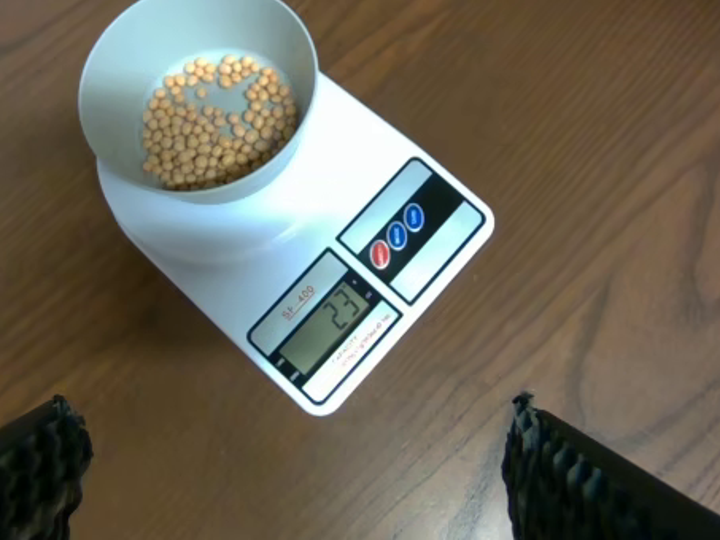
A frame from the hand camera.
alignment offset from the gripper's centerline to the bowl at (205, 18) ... 52 millimeters to the left; 64 millimeters up
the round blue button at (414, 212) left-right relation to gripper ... right
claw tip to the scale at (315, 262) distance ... 194 millimeters
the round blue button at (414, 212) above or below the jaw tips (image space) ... above
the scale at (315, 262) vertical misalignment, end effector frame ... 58 millimeters down
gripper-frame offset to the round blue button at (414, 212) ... 64 millimeters to the right; 35 millimeters down; 202 millimeters forward
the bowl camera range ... 280 millimeters
